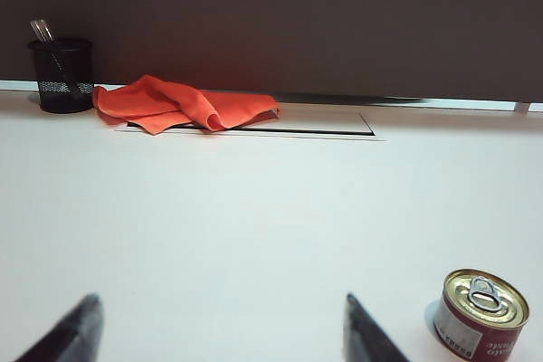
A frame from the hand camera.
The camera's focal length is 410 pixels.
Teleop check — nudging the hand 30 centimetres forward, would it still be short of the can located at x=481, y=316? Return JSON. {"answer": false}
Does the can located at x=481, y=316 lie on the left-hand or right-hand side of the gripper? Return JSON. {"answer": "right"}
